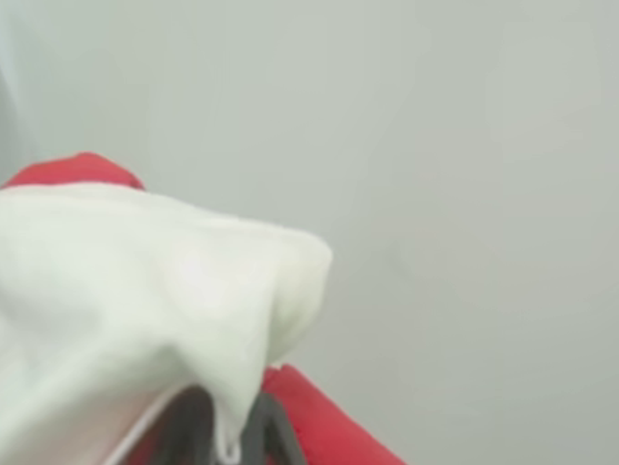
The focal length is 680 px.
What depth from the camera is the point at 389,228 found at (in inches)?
28.11

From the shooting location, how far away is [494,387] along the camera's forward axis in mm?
685

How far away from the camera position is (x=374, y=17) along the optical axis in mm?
668

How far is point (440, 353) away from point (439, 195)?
0.167m

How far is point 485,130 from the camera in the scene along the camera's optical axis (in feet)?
2.064

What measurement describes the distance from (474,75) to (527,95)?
1.95 inches

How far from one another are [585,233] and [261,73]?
372mm

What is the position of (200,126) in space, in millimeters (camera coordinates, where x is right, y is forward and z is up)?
(-135, 842, 126)

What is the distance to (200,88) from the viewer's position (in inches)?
32.50

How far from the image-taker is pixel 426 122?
661 mm

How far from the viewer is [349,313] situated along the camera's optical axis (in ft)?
2.542

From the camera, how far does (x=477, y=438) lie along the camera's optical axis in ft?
2.338

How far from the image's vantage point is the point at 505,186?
630mm

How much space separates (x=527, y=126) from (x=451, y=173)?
0.260ft

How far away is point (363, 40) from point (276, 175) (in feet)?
0.592

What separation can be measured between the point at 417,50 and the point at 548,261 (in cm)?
22.1

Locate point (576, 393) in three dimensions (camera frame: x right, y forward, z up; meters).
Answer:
(0.247, 0.632, -0.150)

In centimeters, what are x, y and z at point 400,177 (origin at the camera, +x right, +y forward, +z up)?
(8.6, 69.2, 5.1)
